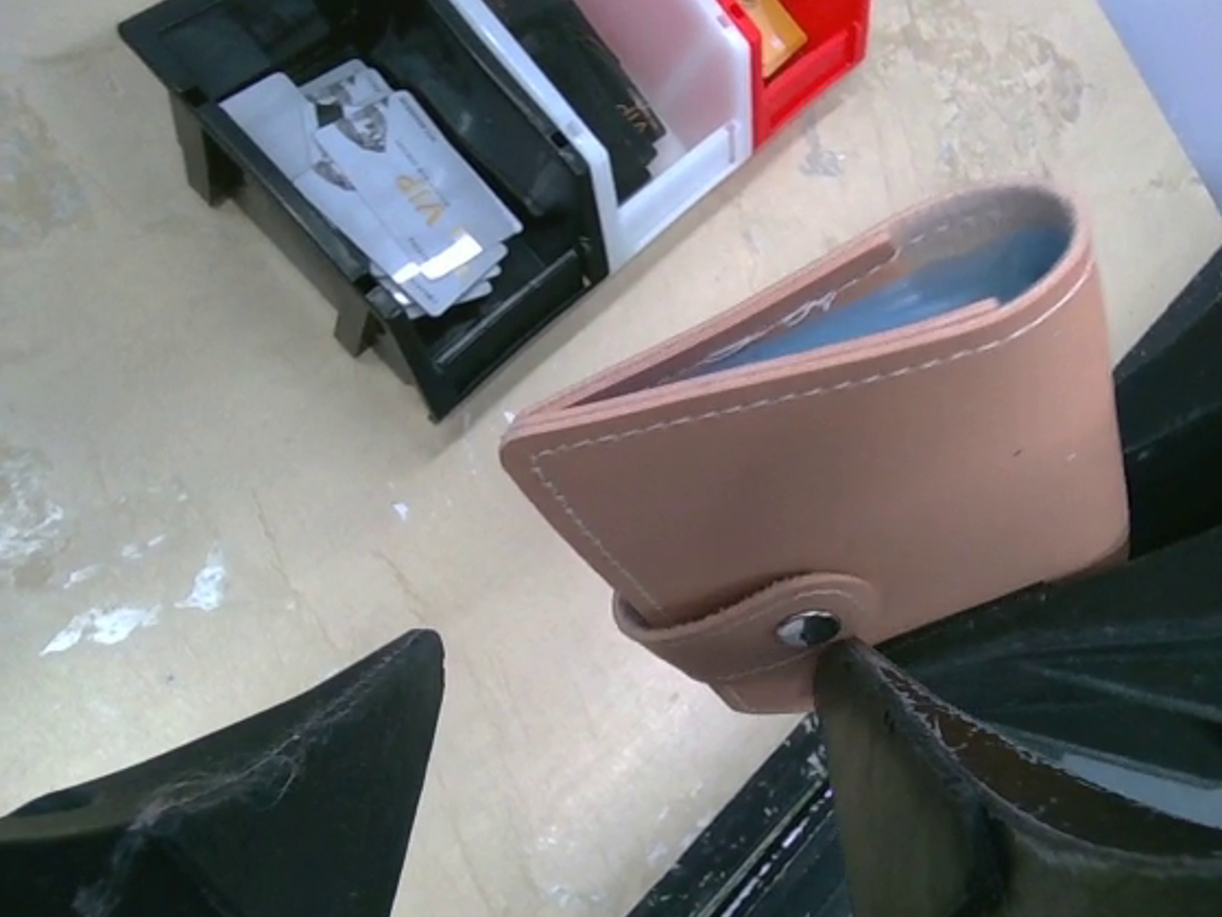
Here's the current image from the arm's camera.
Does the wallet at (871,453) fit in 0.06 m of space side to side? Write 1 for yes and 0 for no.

0

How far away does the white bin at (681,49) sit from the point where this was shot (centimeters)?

44.5

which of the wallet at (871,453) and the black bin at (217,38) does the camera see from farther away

black bin

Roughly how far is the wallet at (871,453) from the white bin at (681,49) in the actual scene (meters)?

0.419

